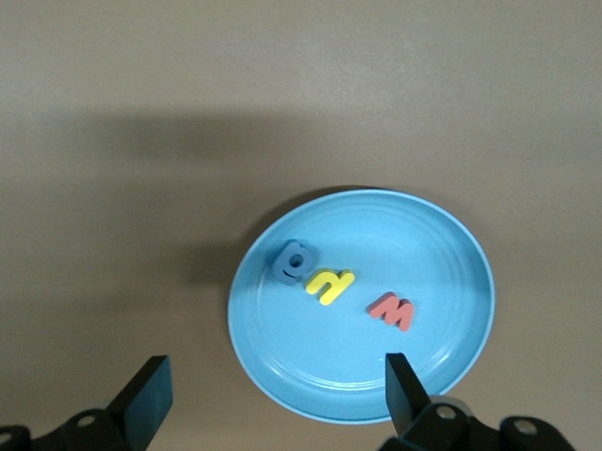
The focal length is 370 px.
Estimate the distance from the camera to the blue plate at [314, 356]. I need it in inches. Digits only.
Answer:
11.7
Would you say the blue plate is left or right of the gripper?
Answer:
right
